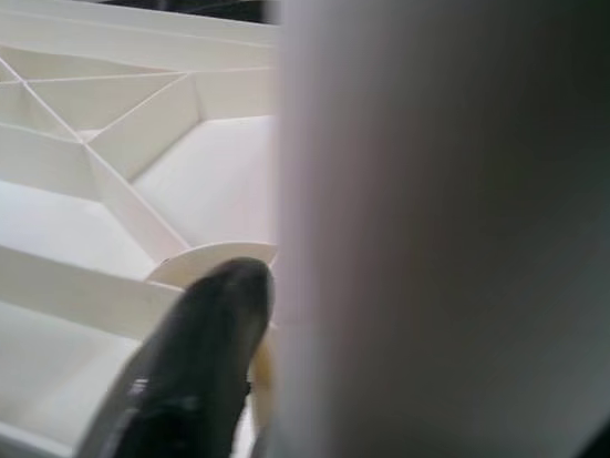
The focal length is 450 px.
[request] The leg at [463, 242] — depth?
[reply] Roughly 4.7 cm from the viewpoint.
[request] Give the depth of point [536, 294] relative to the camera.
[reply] 5.4 cm.
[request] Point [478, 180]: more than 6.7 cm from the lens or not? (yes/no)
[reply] no
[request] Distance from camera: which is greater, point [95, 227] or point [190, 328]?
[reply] It's point [95, 227].
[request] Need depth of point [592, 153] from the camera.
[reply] Depth: 4.3 cm.
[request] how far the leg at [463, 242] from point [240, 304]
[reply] Approximately 4.0 cm.
